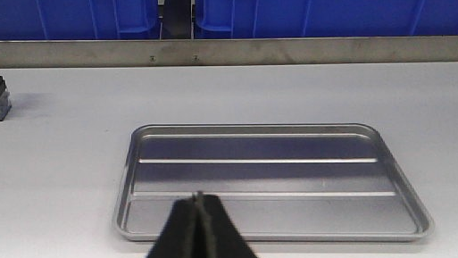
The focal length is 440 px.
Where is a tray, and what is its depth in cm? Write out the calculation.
Position in the image: (290, 182)
Edge pixels: (122, 183), (408, 183)
Apparent size = 408 - 122 = 286 px
True size ≈ 23.3 cm
Distance from the camera = focal length * true size / apparent size = 440 * 23.3 / 286 = 35.8 cm
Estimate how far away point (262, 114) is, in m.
0.455
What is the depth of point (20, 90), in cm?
51.1
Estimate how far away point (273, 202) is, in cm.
34.8
